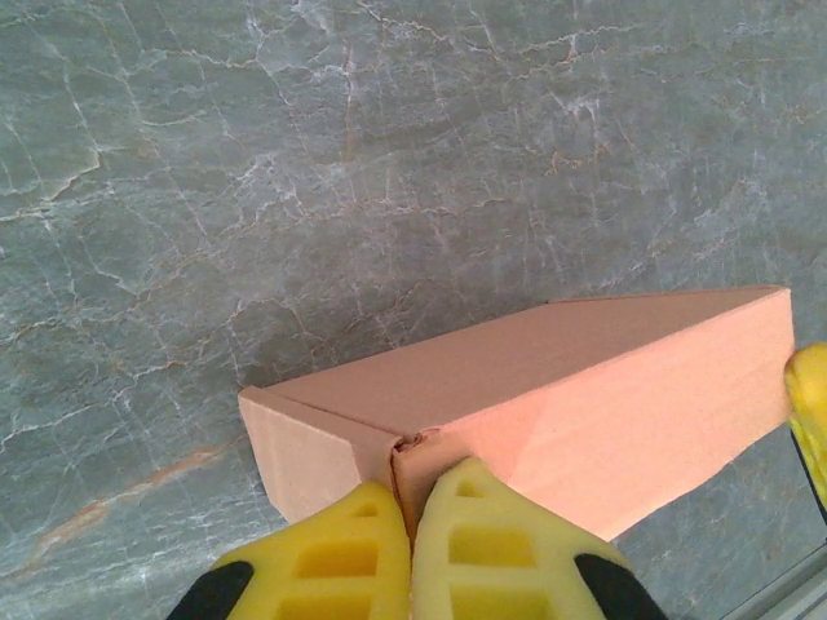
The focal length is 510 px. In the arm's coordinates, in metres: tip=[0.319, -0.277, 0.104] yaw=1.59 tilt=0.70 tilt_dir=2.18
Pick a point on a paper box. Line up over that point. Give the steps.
Paper box: at (556, 375)
Going straight down, the gripper lands at: (267, 403)
Offset right in the image ~ 0.037 m
Offset up in the image ~ 0.019 m
Image right, in the arm's axes = (cos(yaw), sin(yaw)) = (cos(1.59), sin(1.59)) = (-0.019, 1.000)
Image up, in the arm's axes = (-sin(yaw), cos(yaw)) = (-1.000, -0.019)
Move = offset right * image right + offset up * image up = 0.037 * (-0.019, 1.000) + 0.019 * (-1.000, -0.019) = (-0.020, 0.037) m
Goal = tip + move = (0.319, -0.277) + (-0.020, 0.037) = (0.299, -0.240) m
Distance to move = sqrt((-0.020)**2 + 0.037**2) = 0.042 m
Lined up before the move (within 0.02 m)? 0.042 >= 0.02, so no
